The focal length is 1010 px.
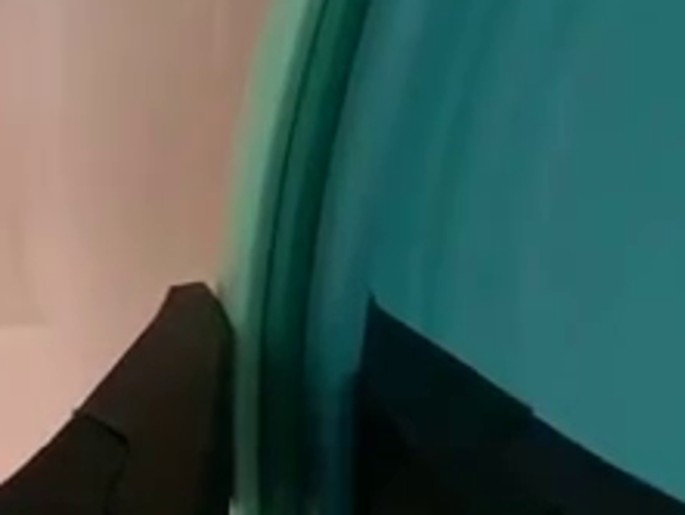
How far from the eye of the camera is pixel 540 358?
143 millimetres

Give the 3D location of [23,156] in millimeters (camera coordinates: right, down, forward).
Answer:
(-72, -22, 217)

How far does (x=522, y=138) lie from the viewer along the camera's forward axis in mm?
138

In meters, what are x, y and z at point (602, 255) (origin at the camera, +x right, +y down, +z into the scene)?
(0.035, -0.001, 0.146)

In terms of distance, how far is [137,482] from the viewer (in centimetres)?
6.5

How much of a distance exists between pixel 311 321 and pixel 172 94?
0.132 meters

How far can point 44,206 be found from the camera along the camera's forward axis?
0.220 m

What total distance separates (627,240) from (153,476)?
97 millimetres

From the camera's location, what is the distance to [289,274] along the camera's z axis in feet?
0.329

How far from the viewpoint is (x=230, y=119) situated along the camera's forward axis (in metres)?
0.223

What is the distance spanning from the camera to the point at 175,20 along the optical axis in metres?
0.217

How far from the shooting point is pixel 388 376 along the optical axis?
0.280 ft

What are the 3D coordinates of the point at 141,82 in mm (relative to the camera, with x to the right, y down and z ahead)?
(-45, -39, 218)

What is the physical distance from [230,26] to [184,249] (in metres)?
0.051

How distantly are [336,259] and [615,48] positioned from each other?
60 millimetres

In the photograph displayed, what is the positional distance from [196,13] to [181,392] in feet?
0.506

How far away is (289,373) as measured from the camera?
3.86 inches

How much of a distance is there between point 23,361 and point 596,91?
144 mm
